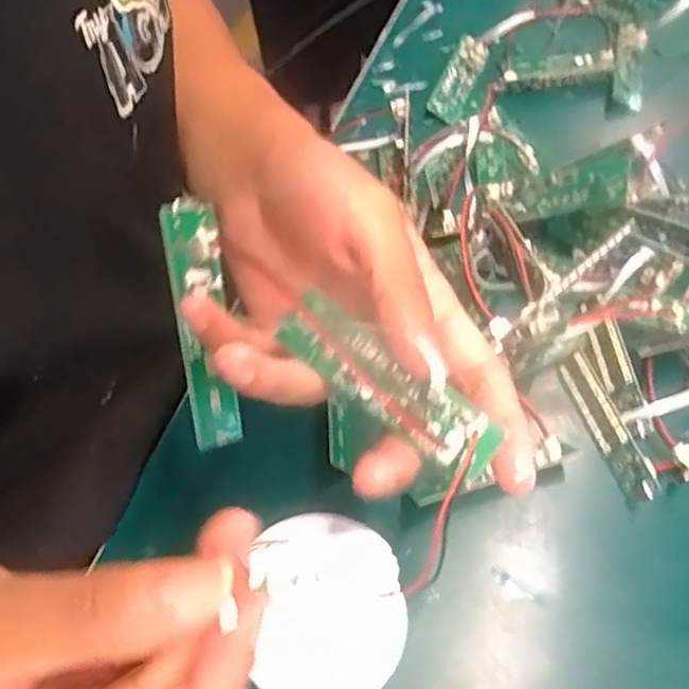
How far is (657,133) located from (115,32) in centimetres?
31.8

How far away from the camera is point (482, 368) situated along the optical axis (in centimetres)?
22.4

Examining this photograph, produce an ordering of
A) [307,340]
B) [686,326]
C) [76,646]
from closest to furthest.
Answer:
[76,646]
[307,340]
[686,326]

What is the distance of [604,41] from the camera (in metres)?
0.477

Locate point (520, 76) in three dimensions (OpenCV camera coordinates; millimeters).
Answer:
(116, -173, 468)

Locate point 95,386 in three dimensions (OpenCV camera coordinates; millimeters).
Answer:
(-111, 20, 292)

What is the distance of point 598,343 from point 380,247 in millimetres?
172

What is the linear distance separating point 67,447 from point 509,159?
30.4 cm

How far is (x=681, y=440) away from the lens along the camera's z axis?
1.023ft

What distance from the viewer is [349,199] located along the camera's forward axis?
22.6cm

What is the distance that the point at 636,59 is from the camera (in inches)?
18.55

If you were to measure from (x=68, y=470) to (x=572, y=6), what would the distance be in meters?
0.455

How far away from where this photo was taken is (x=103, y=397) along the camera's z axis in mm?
294

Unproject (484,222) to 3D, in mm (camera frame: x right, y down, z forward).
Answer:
(76, -64, 375)

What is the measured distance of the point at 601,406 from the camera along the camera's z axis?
31.9 cm

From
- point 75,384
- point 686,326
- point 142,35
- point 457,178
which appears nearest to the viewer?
point 142,35

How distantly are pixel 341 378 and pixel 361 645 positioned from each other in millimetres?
111

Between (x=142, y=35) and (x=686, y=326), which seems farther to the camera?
(x=686, y=326)

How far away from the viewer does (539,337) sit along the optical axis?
298mm

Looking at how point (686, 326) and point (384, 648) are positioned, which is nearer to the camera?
point (384, 648)

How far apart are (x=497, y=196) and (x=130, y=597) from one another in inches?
11.67

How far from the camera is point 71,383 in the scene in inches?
11.36
